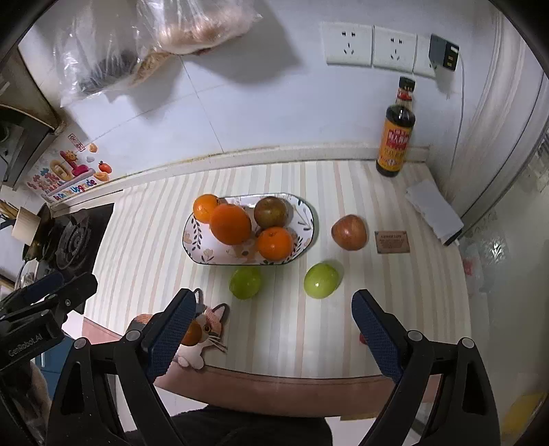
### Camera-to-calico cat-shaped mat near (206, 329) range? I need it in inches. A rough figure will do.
I'd say 14 inches.

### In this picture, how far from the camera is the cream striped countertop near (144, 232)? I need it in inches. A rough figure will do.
Roughly 19 inches.

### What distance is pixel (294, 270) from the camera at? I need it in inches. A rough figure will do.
Approximately 15 inches.

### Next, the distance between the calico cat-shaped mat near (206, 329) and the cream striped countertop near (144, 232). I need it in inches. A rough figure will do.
About 12 inches apart.

